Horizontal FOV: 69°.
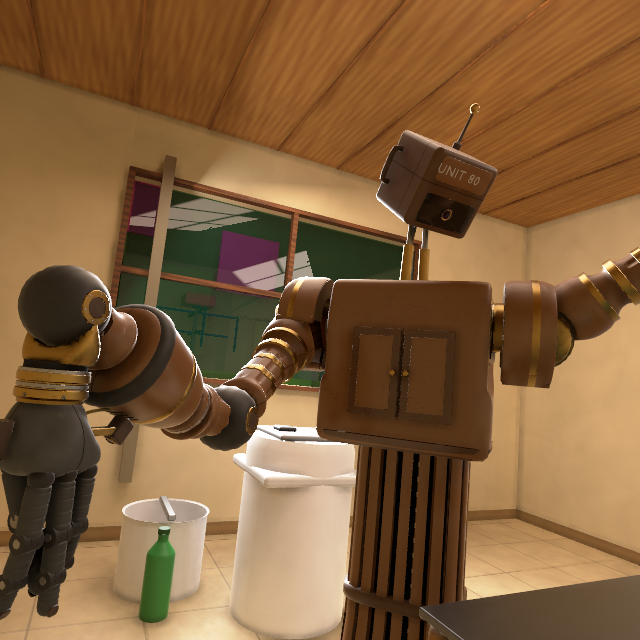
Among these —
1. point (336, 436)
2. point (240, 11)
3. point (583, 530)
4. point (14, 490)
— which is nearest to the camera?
point (14, 490)

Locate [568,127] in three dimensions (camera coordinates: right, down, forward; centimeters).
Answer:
(149.8, -116.0, 280.5)

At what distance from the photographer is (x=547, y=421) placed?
401.8 centimetres

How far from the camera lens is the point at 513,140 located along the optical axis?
300.3cm

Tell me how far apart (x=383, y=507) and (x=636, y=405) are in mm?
3220

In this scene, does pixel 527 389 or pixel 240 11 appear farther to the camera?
pixel 527 389

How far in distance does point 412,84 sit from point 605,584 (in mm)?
2498

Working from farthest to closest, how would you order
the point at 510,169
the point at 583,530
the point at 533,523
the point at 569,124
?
1. the point at 533,523
2. the point at 583,530
3. the point at 510,169
4. the point at 569,124

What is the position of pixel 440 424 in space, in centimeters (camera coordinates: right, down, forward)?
(21.5, 18.6, 82.9)

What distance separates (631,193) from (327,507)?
132.19 inches

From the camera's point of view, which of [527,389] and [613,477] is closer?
[613,477]

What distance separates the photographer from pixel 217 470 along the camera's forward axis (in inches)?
120.89

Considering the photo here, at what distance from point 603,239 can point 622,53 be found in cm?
193.2

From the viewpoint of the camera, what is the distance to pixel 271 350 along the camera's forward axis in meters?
0.860

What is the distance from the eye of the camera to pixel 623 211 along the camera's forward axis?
3.671 meters

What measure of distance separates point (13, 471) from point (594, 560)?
3.886 meters

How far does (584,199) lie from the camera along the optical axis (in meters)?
3.767

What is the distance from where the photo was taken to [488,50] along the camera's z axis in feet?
7.286

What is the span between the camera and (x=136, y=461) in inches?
112.76

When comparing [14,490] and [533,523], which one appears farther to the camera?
[533,523]

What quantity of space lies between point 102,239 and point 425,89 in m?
2.101

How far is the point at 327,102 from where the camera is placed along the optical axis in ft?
9.130

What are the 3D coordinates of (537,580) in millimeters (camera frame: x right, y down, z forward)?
(1294, 1550, 2770)
